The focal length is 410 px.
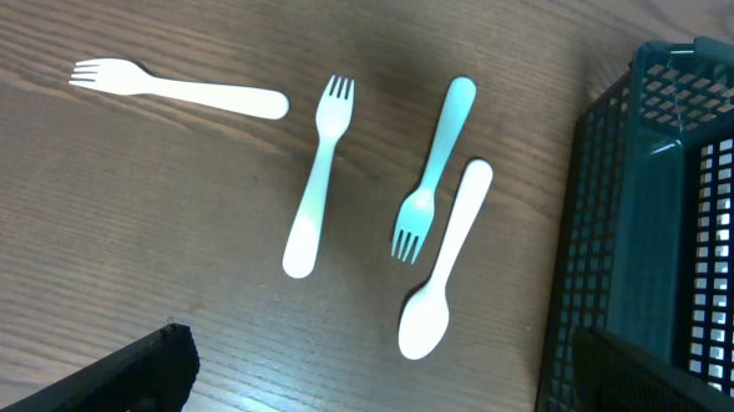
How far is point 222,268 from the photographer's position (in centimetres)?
29.0

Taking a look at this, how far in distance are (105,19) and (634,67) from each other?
0.385 m

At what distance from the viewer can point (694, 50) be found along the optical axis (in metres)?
0.256

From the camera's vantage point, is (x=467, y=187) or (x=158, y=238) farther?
(x=467, y=187)

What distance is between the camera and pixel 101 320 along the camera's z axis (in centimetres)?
27.6

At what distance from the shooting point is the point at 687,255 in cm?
31.5

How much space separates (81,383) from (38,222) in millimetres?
281

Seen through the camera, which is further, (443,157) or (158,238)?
(443,157)

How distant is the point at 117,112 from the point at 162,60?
52mm

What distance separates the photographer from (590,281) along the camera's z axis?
0.260 meters

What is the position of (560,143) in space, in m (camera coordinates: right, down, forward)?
(0.163, -0.053, 0.335)

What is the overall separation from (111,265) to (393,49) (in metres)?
0.268

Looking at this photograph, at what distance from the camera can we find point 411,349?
0.948 ft

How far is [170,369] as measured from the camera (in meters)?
0.089

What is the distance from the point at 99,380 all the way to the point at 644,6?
0.485 metres

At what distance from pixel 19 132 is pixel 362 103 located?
24.7 cm

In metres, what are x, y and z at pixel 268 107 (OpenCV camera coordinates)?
(-0.075, -0.075, 0.311)

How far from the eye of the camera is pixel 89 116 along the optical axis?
11.80 inches

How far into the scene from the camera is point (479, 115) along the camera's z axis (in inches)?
13.09

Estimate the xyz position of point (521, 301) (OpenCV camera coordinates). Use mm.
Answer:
(119, 74, 307)
